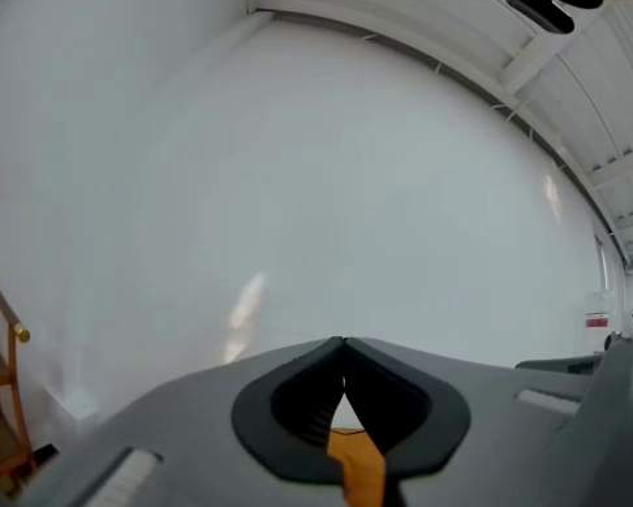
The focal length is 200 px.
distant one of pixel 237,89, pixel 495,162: Pixel 495,162
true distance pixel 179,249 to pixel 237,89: 76.3 cm
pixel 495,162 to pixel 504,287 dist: 79.8 cm
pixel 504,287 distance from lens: 69.2 cm
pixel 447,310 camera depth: 64.1 cm
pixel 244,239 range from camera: 61.4 cm
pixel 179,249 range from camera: 58.5 cm
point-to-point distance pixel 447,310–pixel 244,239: 77.2 cm
